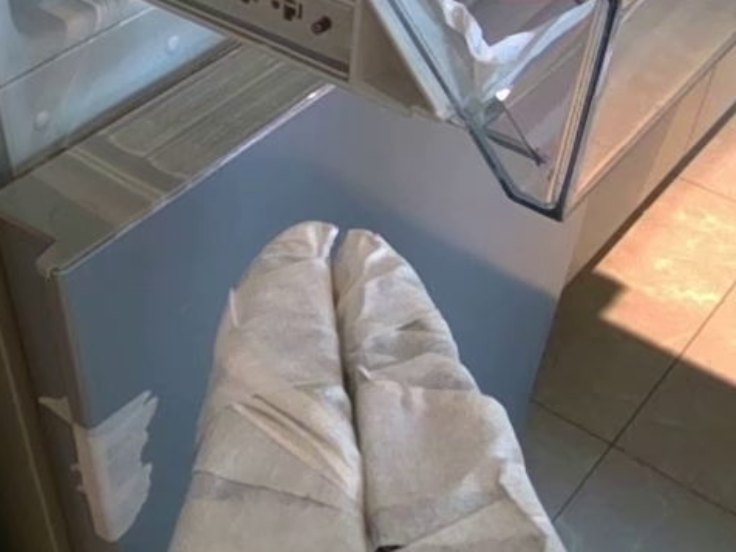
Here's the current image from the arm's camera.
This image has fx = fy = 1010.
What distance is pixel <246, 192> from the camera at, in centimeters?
46.6
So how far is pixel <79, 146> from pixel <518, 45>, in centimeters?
19.4
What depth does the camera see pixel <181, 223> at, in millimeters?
433
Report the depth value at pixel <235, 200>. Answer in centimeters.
46.1
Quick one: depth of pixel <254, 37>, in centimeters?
37.1
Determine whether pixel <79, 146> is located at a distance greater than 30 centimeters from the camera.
Yes.
